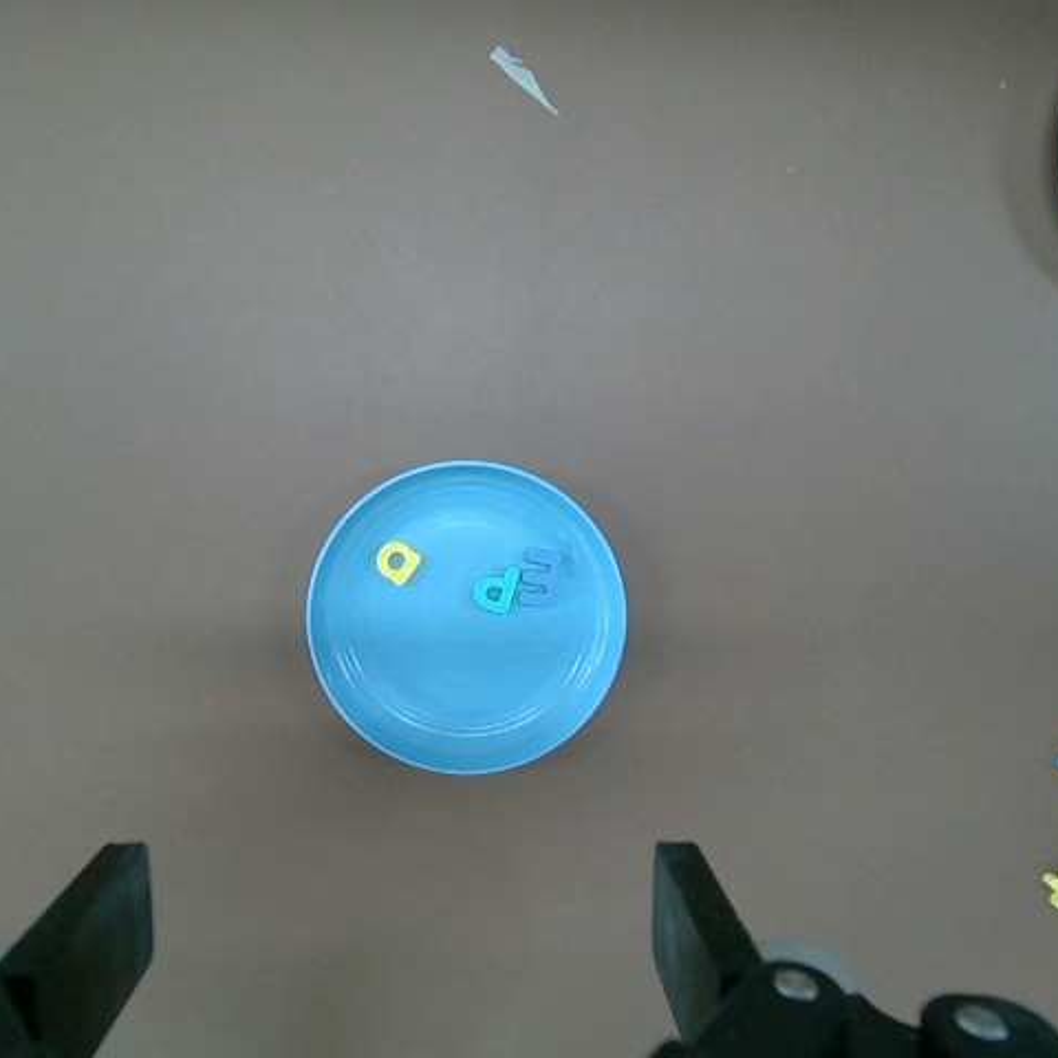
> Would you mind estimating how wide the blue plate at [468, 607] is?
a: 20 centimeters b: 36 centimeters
a
